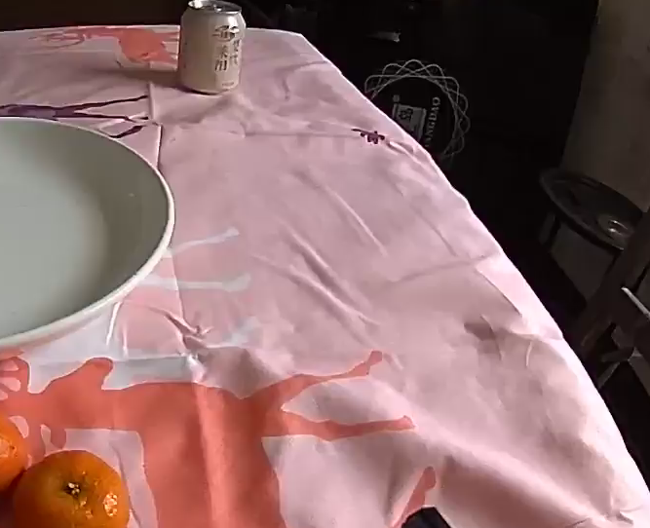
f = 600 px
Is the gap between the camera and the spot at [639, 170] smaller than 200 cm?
Yes.
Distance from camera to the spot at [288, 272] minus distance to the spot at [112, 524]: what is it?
About 17.7 cm.
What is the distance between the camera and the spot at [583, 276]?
About 153.5 cm.
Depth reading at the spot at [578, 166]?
About 159.3 cm.
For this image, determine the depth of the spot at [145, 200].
About 36.1 cm.
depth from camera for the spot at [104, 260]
About 33.2 cm.
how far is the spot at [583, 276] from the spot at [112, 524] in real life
About 156.0 cm.
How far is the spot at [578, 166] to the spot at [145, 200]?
About 151.3 cm.
